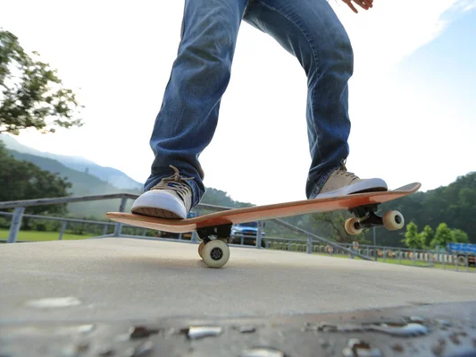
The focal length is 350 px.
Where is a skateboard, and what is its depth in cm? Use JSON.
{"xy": [264, 212], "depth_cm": 84.7}
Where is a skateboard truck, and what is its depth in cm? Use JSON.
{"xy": [372, 219], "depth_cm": 94.5}
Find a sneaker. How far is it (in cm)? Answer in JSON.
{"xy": [349, 184], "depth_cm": 92.3}
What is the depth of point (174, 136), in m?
0.81
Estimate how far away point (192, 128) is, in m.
0.82
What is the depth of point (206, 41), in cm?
83.0
